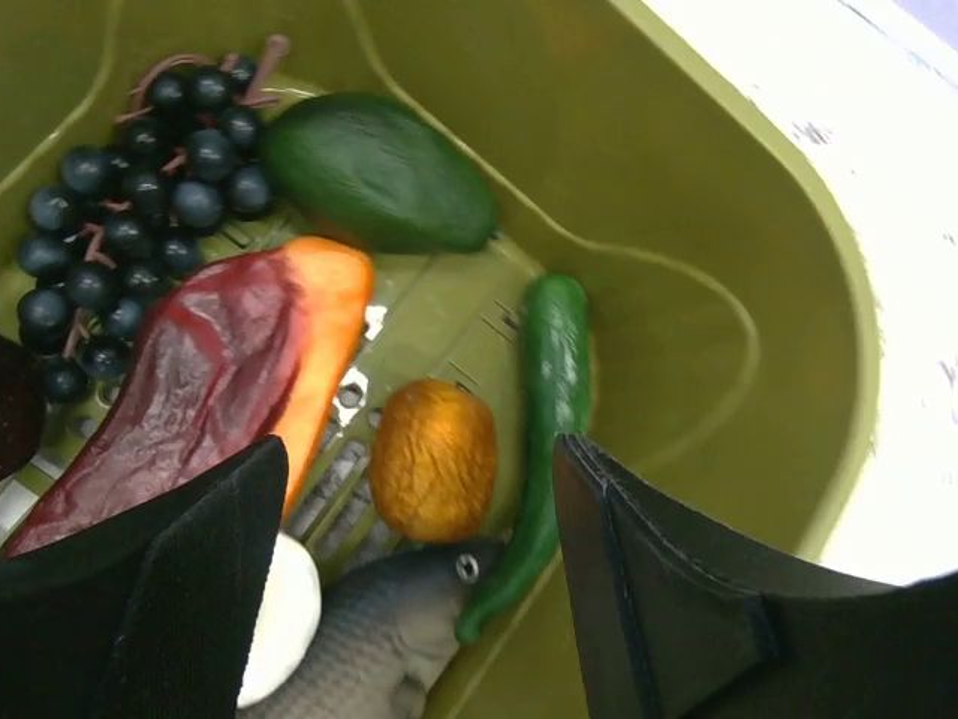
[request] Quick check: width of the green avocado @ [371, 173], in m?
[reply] approximately 0.055m
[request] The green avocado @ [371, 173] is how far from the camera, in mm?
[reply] approximately 238mm
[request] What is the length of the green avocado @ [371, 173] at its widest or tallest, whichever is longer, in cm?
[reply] approximately 9.0cm
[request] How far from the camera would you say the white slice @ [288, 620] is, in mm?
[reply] approximately 235mm
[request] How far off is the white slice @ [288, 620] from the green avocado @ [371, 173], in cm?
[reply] approximately 16.7cm
